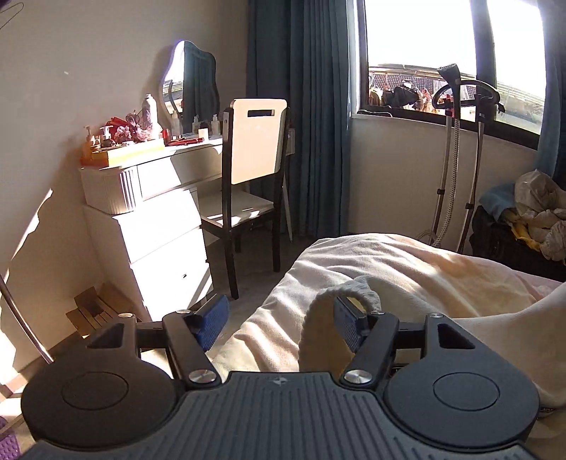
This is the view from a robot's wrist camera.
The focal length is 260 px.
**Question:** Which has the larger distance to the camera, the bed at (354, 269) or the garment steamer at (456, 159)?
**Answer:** The garment steamer.

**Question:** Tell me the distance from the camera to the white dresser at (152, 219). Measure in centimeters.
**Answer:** 81.6 centimeters.

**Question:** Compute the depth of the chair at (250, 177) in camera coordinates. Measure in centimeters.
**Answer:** 109.9 centimeters.

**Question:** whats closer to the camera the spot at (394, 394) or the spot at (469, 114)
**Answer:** The spot at (394, 394).

